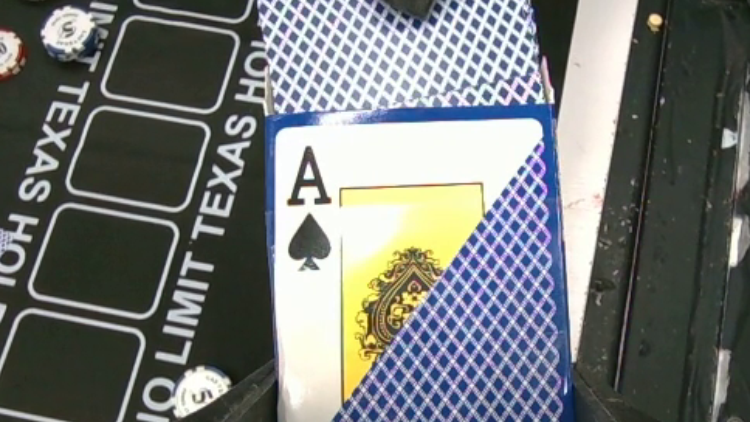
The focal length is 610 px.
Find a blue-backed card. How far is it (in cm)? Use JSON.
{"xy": [375, 62], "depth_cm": 14.1}
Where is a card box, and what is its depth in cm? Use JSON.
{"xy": [420, 373], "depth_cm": 12.5}
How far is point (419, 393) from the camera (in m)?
0.125
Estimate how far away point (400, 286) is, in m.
0.129
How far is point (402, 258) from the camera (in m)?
0.130
